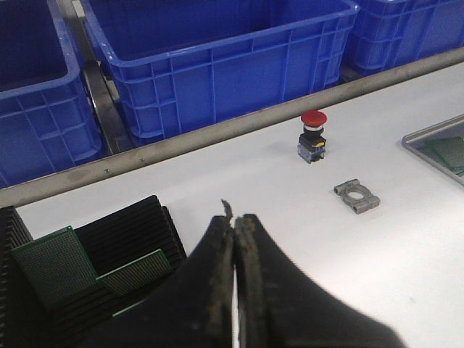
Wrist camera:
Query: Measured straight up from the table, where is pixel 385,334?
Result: 0.307 m
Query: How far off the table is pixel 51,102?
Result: 0.154 m
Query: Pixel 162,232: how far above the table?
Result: 0.035 m
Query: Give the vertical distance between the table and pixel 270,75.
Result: 0.100 m
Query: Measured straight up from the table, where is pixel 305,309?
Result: 0.303 m
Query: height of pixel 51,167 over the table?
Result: 0.045 m
